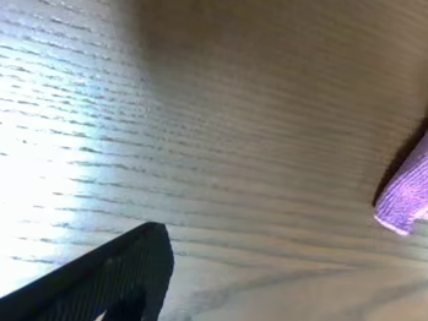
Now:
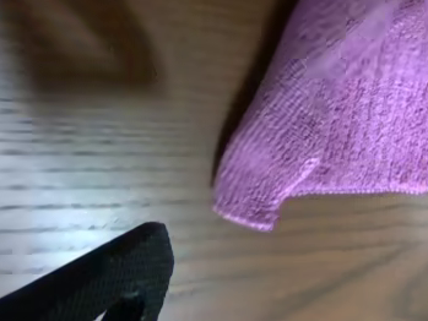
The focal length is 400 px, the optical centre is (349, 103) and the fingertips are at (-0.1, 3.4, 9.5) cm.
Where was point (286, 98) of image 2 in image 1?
out of view
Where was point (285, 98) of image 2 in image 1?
out of view
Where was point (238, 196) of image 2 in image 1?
[393, 211]
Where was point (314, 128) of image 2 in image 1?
out of view
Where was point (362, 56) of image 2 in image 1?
out of view
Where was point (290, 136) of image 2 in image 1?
out of view
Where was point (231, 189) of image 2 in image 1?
[389, 206]
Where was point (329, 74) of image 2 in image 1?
out of view
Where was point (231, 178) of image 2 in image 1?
[391, 200]
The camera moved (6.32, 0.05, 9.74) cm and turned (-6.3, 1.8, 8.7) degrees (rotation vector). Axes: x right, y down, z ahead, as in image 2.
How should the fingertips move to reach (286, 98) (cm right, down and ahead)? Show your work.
Same point in image 1: out of view, so can't triangulate
Estimated depth ≈ 13.5 cm
Right of the camera = (x - centre x) · depth / focal length = (286 - 349) · 13.5 / 400 = -2.1 cm
Down from the camera = (y - centre y) · depth / focal length = (98 - 103) · 13.5 / 400 = -0.2 cm
From the fingertips = (right, down, depth) - fingertips = (-2.1, -0.2, 13.5) - (-0.1, 3.4, 9.5) = (-2.0, -3.6, 4.0) cm
Is that point where the fingertips would close? no
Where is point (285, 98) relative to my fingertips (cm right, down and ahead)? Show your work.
Same point in image 1: out of view, so can't triangulate
Estimated depth ≈ 13.5 cm
Right of the camera = (x - centre x) · depth / focal length = (285 - 349) · 13.5 / 400 = -2.2 cm
Down from the camera = (y - centre y) · depth / focal length = (98 - 103) · 13.5 / 400 = -0.2 cm
From the fingertips = (right, down, depth) - fingertips = (-2.2, -0.2, 13.5) - (-0.1, 3.4, 9.5) = (-2.1, -3.6, 4.0) cm
Is that point where the fingertips would close? no
